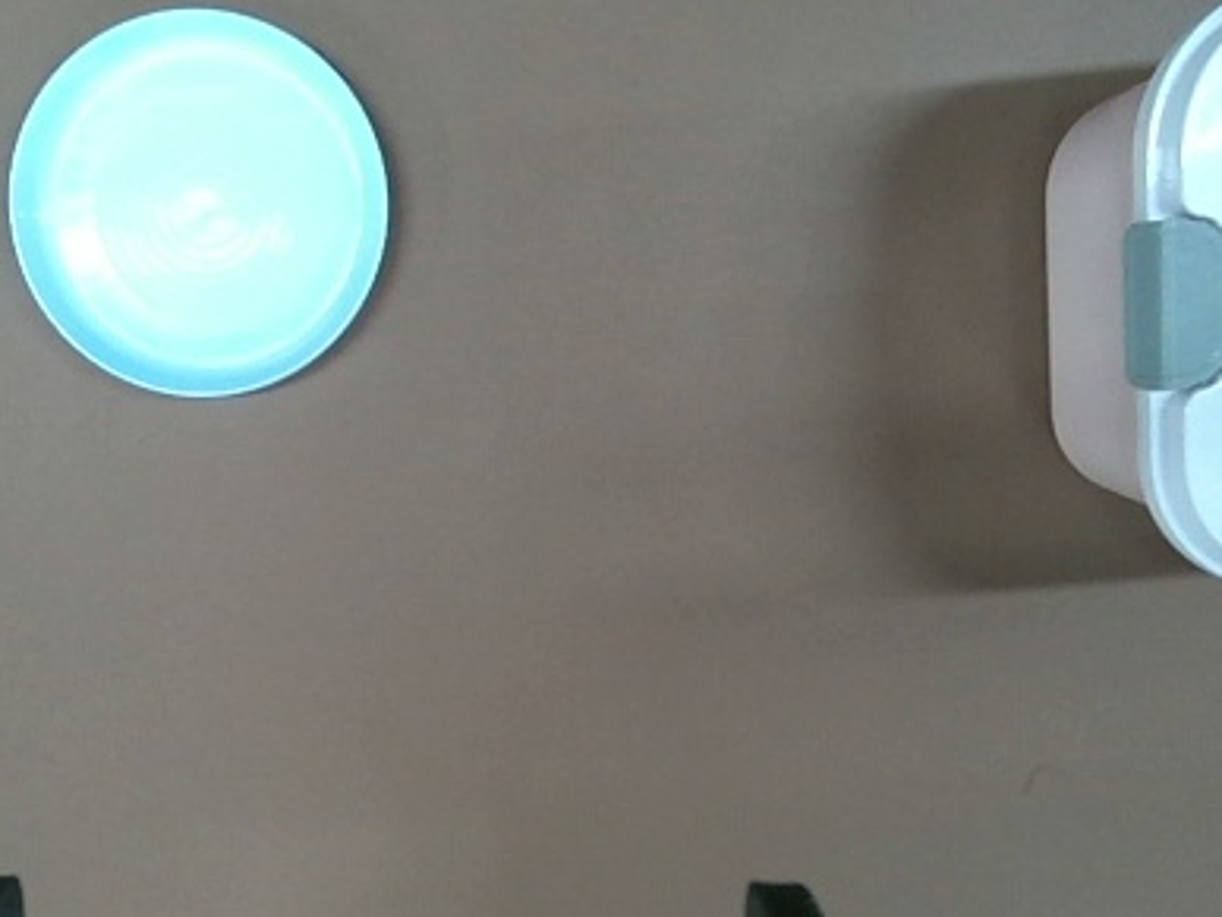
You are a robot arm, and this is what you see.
Operator: Edge to edge, how wide is the light blue plate, in cm? Round it. Write numbers in words.
Robot: eighteen centimetres
Operator: Estimate how far from the lens the light blue plate is. Measure in cm. Round it. Write numbers in words.
Robot: sixty centimetres
